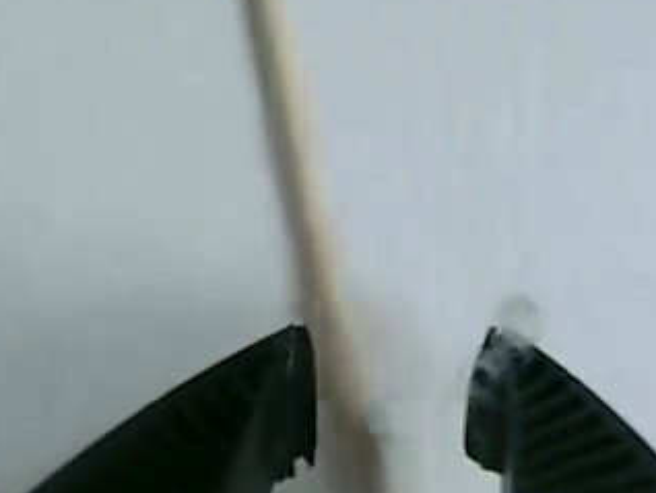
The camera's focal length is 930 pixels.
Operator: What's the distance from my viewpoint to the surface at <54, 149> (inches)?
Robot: 6.1
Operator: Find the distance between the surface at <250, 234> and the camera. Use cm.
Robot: 15.9
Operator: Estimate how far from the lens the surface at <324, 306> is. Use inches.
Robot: 6.3
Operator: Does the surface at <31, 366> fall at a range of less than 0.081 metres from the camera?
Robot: no
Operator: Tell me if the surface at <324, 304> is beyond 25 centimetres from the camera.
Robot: no
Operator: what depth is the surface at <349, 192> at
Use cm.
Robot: 16.5
